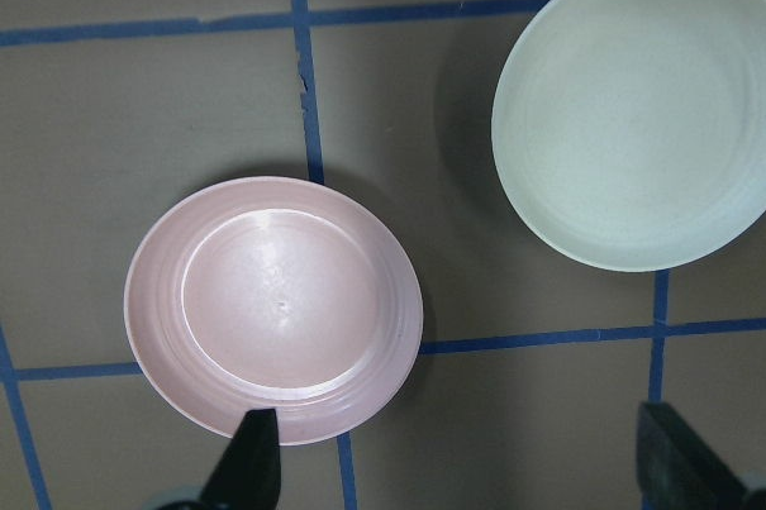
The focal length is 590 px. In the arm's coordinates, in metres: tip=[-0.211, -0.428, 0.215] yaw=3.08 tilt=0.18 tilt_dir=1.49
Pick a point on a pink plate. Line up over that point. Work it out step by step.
Pink plate: at (271, 294)
Where the gripper would land: (428, 196)
Gap right in the picture: about -0.107 m
Gap up in the picture: about -0.068 m
Picture right, in the arm's axes = (cos(yaw), sin(yaw)) = (cos(3.08), sin(3.08)) = (-0.998, 0.062)
Picture up, in the arm's axes = (-sin(yaw), cos(yaw)) = (-0.062, -0.998)
Move = gap right * picture right + gap up * picture up = -0.107 * (-0.998, 0.062) + (-0.068) * (-0.062, -0.998) = (0.111, 0.061) m
Target = tip + move = (-0.211, -0.428) + (0.111, 0.061) = (-0.100, -0.367) m
Length of the move = sqrt(0.111^2 + 0.061^2) = 0.127 m
Already lined up (within 0.02 m)? 0.127 >= 0.02, so no
